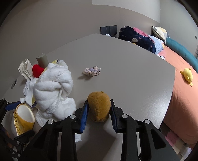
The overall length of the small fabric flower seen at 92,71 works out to 4 cm.
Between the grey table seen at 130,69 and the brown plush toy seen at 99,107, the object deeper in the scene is the grey table.
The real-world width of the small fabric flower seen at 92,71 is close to 2 cm.
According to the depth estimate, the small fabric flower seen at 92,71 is 17 cm from the camera.
